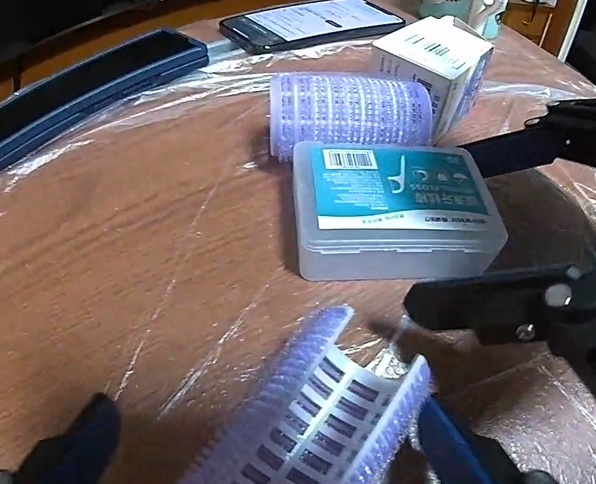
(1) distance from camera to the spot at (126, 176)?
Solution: The spot at (126, 176) has a depth from the camera of 18.3 cm.
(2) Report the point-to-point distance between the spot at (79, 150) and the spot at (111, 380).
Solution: The spot at (111, 380) lies at a distance from the spot at (79, 150) of about 13.6 cm.
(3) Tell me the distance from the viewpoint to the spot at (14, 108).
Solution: The range from the camera to the spot at (14, 108) is 20.1 cm.
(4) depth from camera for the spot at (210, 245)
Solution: The spot at (210, 245) sits 16.0 cm from the camera.
